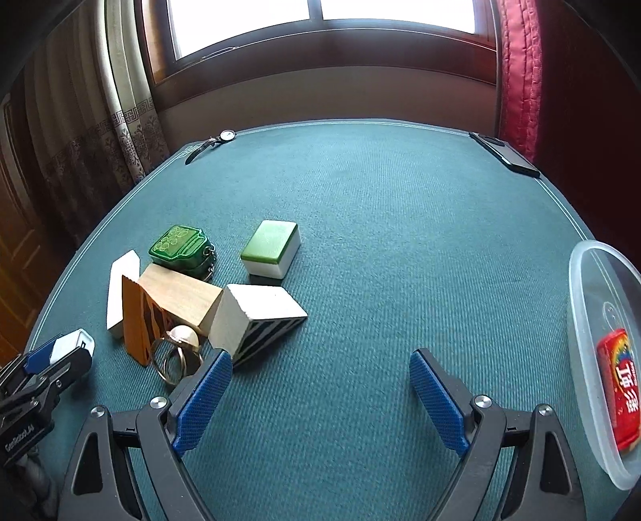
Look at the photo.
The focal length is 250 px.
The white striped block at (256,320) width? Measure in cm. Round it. About 4 cm.
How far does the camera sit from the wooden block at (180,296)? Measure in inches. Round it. About 6 in.
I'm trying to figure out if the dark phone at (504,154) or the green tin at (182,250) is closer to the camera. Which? The green tin.
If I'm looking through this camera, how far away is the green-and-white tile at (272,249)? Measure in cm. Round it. About 16 cm.
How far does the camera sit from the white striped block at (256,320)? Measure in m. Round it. About 0.12 m.
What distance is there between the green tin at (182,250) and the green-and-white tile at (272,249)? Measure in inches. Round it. About 3 in.
